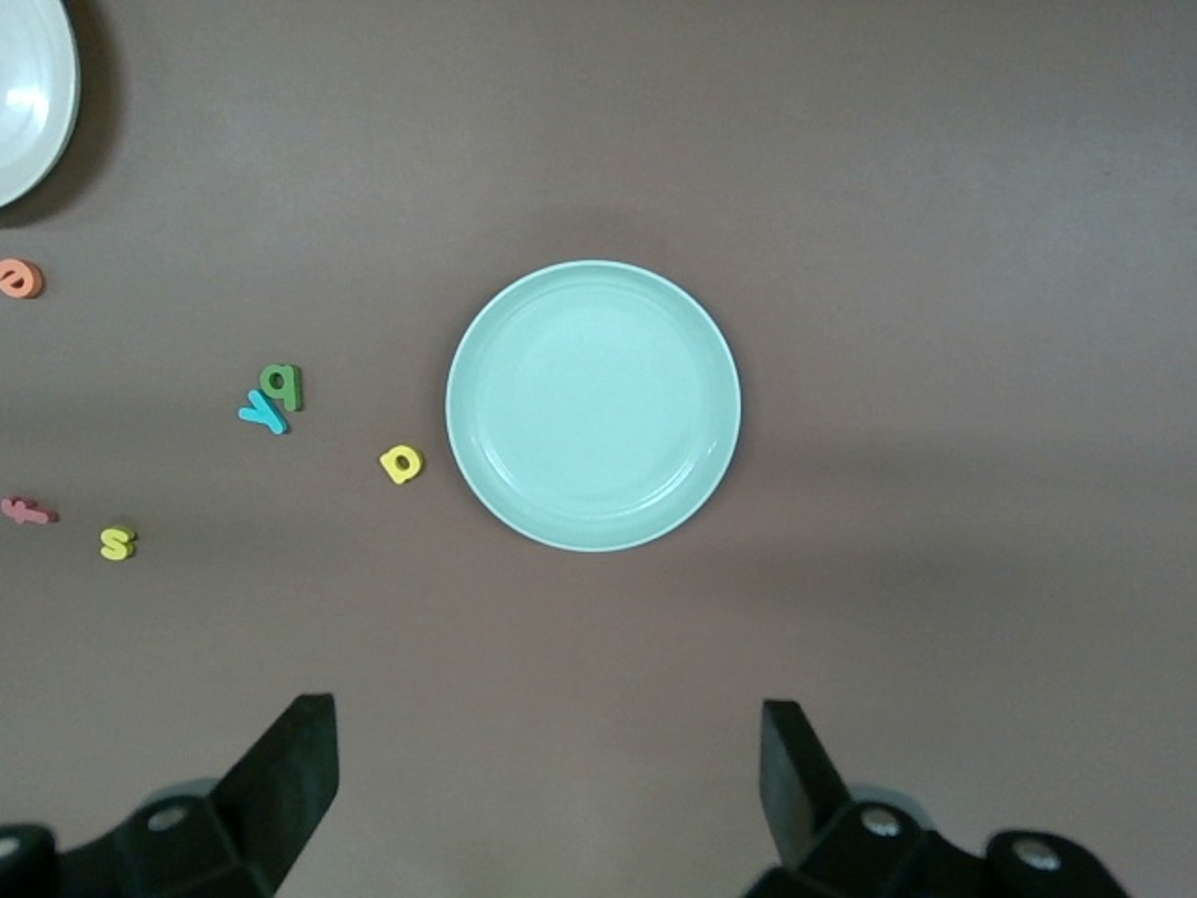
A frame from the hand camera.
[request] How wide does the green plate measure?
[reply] 19.9 cm
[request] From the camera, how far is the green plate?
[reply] 50.8 cm
